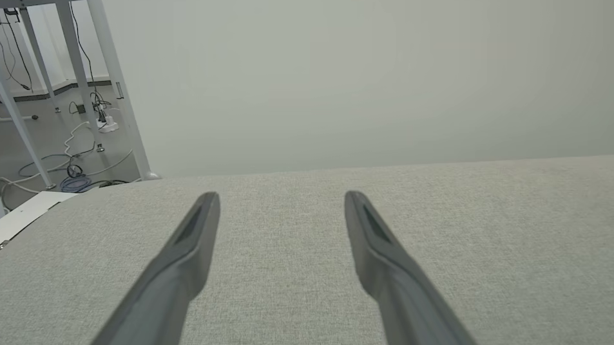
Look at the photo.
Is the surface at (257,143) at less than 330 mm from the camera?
No
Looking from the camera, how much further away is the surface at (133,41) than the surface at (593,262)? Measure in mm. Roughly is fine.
282 mm
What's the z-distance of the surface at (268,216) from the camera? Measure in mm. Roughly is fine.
345 mm
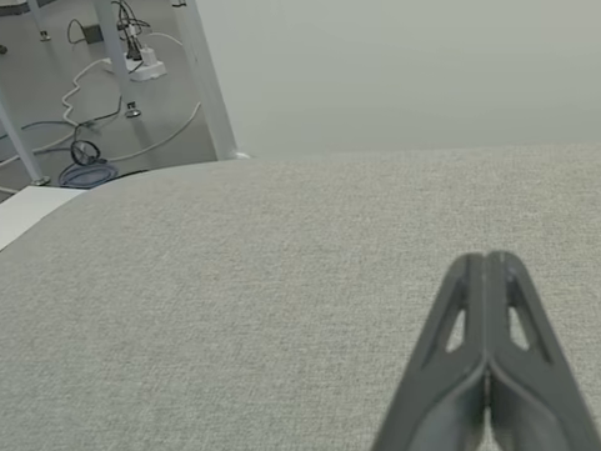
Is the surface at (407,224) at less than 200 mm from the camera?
No
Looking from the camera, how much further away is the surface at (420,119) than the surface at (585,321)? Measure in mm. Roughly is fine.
447 mm
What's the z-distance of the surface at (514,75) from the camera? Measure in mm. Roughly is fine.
650 mm
